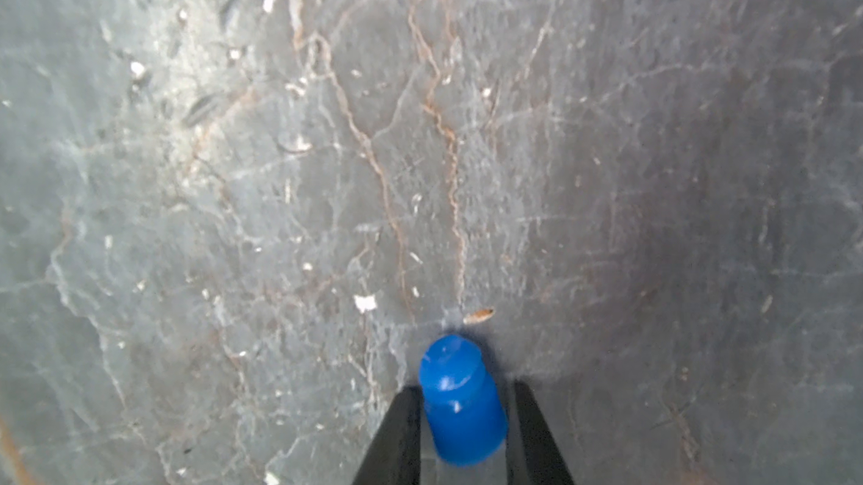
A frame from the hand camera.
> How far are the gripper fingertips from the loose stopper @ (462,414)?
Distance is 1.0 centimeters.
